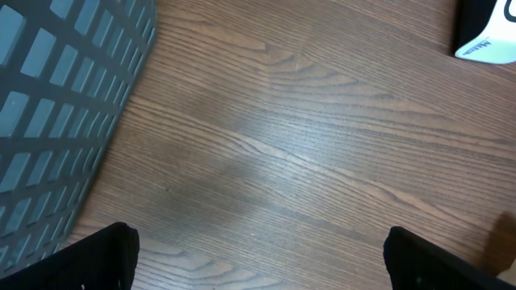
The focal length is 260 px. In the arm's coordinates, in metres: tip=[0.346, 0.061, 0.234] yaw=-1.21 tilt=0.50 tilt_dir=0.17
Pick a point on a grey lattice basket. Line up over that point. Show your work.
Grey lattice basket: at (77, 43)
Going straight down, the gripper lands at: (238, 178)
Offset right in the image ≈ -0.110 m
Offset up in the image ≈ 0.101 m
Image right, in the arm's axes = (cos(yaw), sin(yaw)) = (cos(-1.21), sin(-1.21)) = (0.353, -0.936)
Image up, in the arm's axes = (-sin(yaw), cos(yaw)) = (0.936, 0.353)
Move = offset right * image right + offset up * image up = -0.110 * (0.353, -0.936) + 0.101 * (0.936, 0.353) = (0.056, 0.139) m
Target = tip + move = (0.346, 0.061) + (0.056, 0.139) = (0.402, 0.200) m
Length of the move = sqrt(0.056^2 + 0.139^2) = 0.150 m
Lined up before the move (within 0.02 m)? 0.150 >= 0.02, so no
